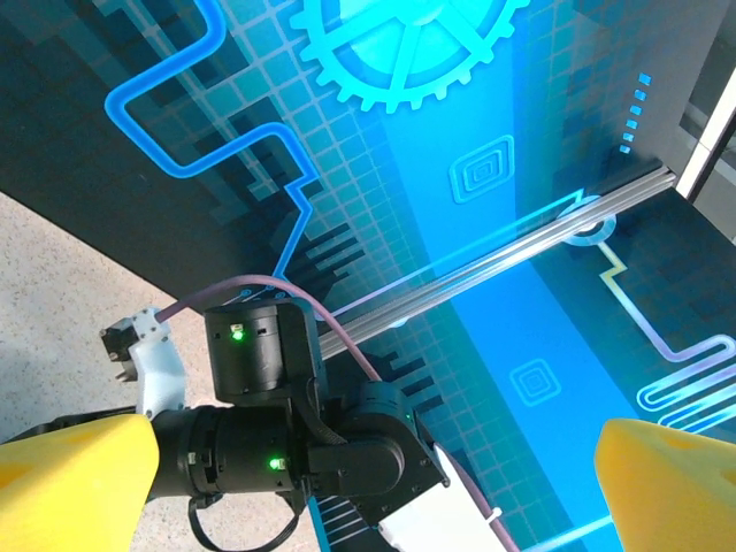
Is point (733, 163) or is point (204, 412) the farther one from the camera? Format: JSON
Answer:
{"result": "point (733, 163)"}
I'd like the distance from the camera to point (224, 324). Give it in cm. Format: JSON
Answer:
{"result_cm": 27.0}
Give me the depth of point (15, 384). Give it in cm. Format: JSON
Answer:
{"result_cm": 37.4}
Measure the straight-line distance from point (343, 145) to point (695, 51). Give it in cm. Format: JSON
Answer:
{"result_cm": 58.9}
